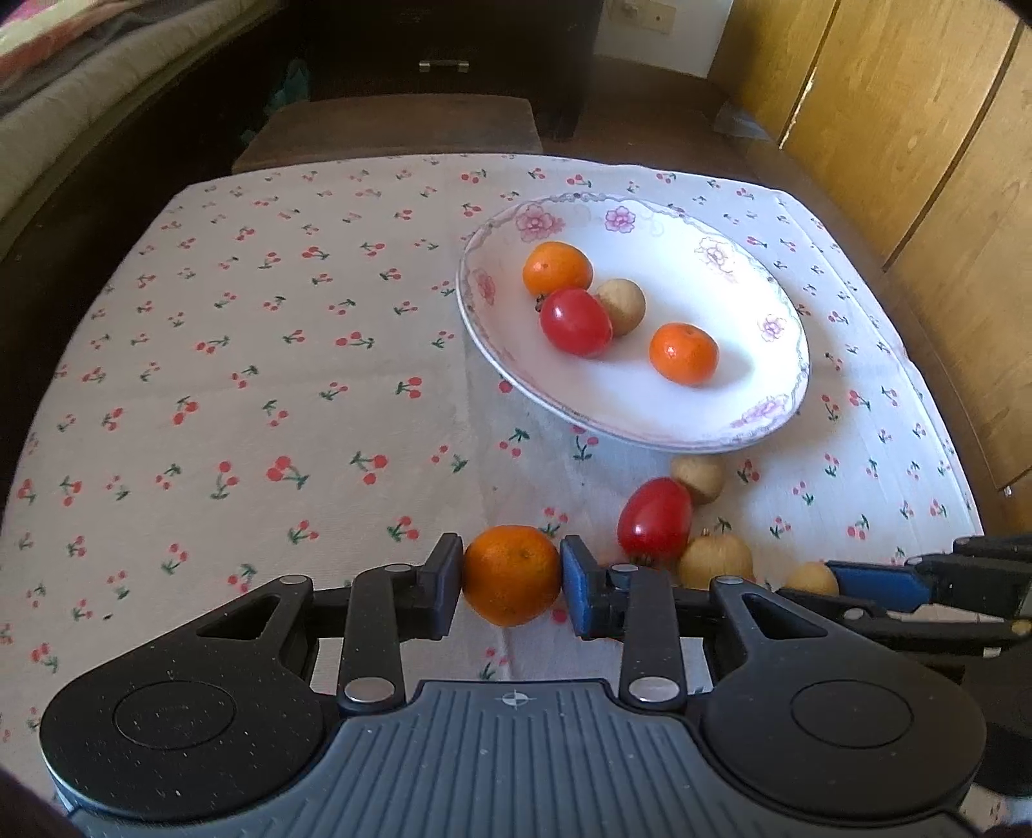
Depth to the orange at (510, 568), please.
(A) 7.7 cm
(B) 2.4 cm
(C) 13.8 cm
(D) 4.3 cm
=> C
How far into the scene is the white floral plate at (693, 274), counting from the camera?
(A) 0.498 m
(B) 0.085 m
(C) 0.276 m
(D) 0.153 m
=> C
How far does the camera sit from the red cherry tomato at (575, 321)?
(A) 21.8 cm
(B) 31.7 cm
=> A
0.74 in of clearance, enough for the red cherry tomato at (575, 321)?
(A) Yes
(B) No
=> B
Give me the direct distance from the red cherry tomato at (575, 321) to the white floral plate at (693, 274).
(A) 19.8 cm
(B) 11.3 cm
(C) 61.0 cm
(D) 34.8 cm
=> B
